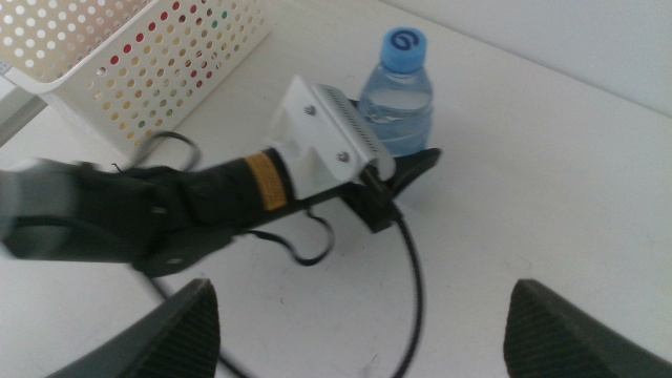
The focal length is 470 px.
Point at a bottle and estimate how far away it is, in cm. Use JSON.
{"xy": [395, 101], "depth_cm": 35.2}
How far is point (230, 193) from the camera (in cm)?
31.7
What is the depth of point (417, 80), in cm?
33.7
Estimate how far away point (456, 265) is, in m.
0.42
